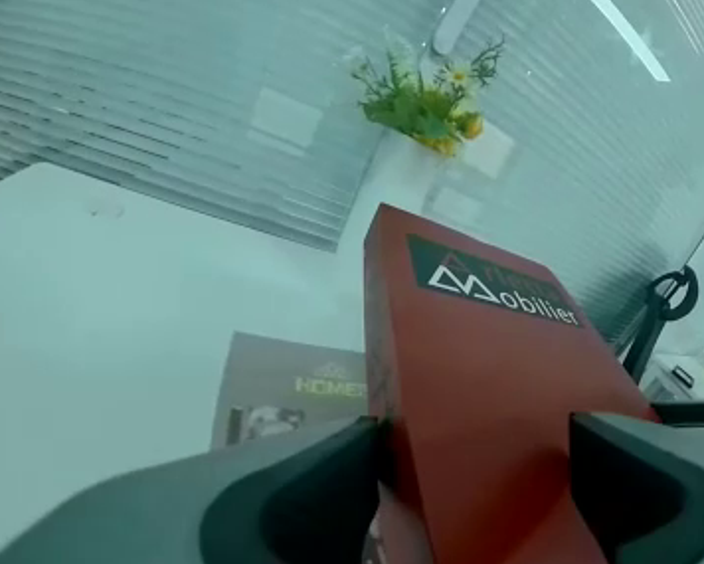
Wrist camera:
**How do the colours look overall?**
The photo has a strong blue-green tint.

**Is the spot located at (283, 386) less than 6.2 in from the camera? (Y/N)**
N.

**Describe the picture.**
A gripper holds a red, box-like object marked "Mobilier" over a white surface, with a printed item, flowers and window blinds behind it.

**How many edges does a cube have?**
A cube has 12 edges.

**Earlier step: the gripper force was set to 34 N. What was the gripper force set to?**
34 N

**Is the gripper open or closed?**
Closed around an object

**What depth would a depth sensor at the camera report for the surface at (584, 426)? Reply in plain English.**
The distance between the lens and the surface at (584, 426) is 2.4 in.

**please estimate depth for the surface at (685, 260)
Reply in plain English.**
Relative to the camera, the surface at (685, 260) sits at a depth of 23.5 in.

